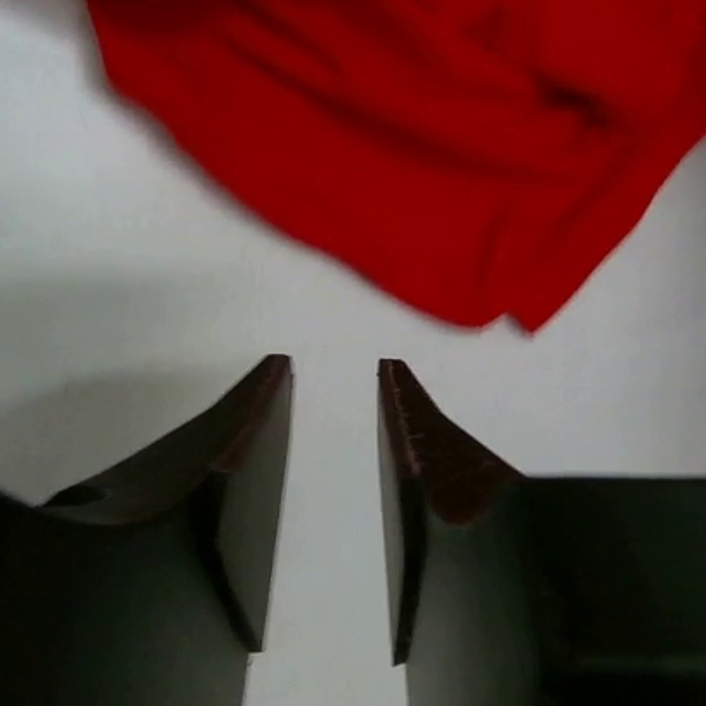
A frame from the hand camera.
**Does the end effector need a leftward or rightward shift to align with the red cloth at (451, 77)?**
Confirmed: right.

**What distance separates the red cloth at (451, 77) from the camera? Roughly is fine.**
Depth: 0.25 metres.

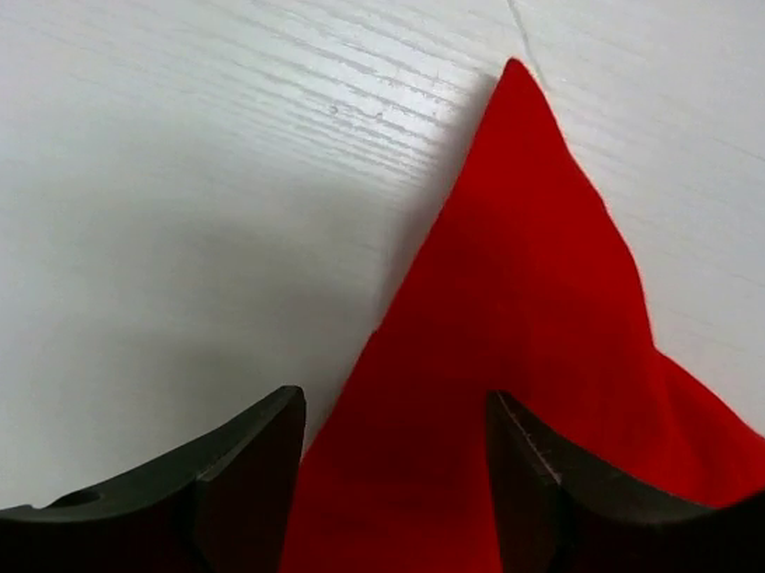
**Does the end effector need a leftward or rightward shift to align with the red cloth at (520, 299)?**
Confirmed: right.

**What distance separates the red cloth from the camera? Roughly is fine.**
Depth: 0.15 metres.

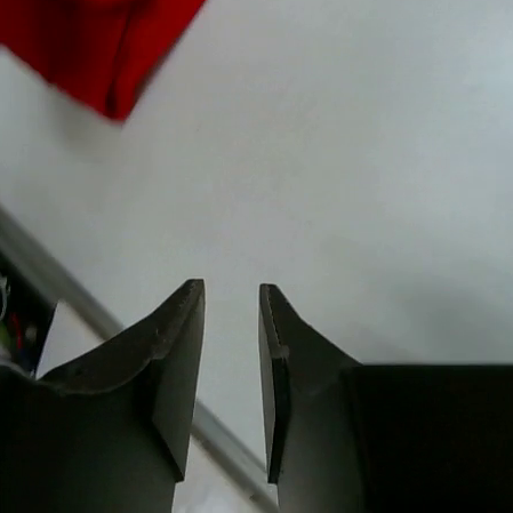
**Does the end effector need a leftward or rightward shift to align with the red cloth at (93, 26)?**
Confirmed: left.

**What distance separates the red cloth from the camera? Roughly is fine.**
Depth: 0.42 metres.

